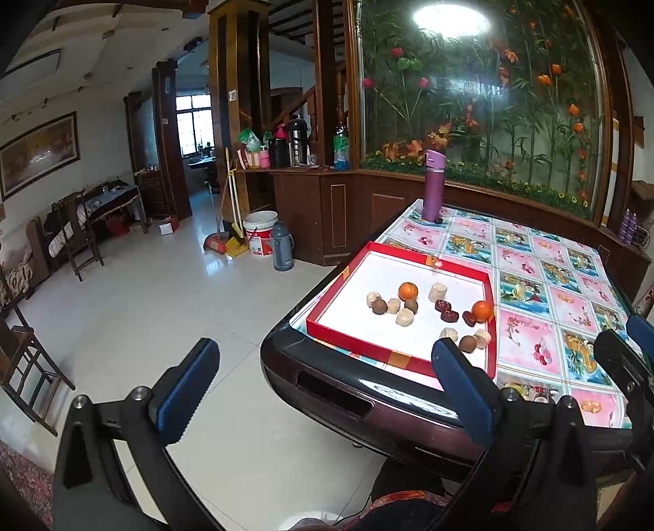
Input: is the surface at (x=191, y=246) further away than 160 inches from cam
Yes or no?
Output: no
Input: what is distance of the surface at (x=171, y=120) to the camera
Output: 256.8 centimeters
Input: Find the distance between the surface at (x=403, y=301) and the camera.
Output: 39.1 centimeters
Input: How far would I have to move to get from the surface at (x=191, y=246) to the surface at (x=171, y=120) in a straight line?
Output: 196.1 centimeters
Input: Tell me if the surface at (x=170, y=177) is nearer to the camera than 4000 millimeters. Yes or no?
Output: yes
